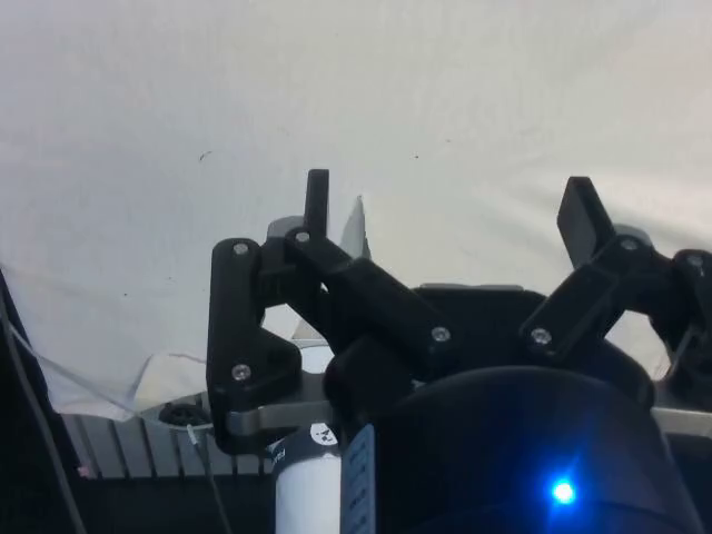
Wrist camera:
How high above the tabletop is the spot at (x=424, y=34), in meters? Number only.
0.000
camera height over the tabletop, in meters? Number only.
0.528
